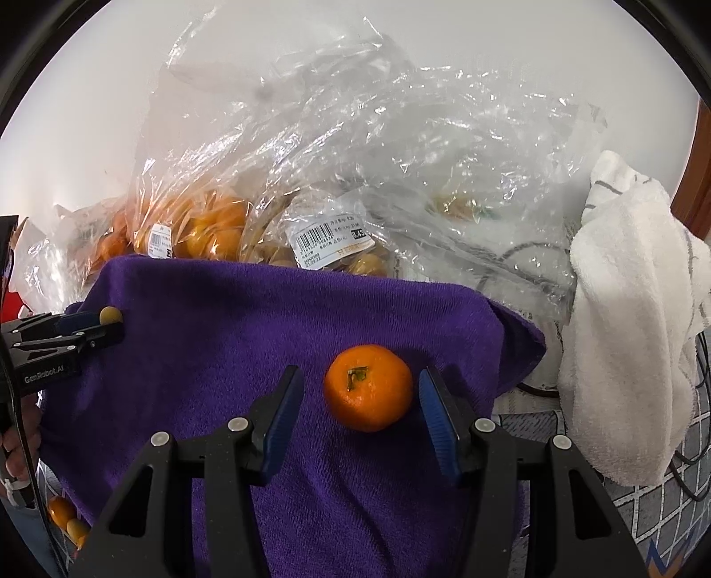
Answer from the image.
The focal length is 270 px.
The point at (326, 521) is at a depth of 10.2 cm.
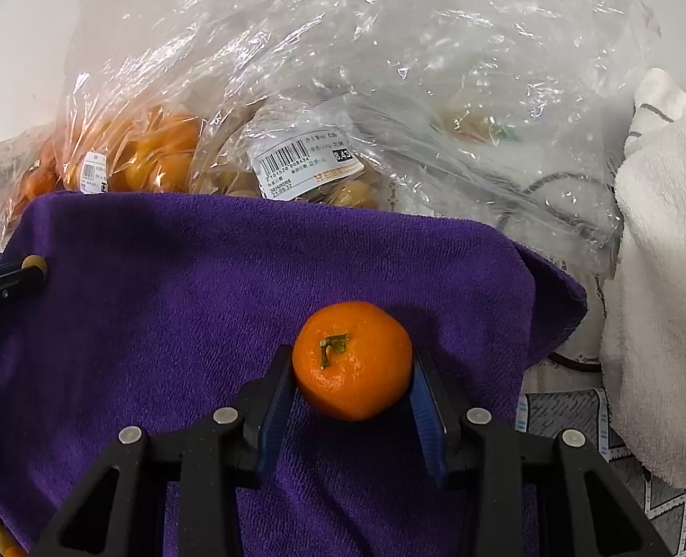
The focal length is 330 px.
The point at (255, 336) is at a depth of 13.7 cm.
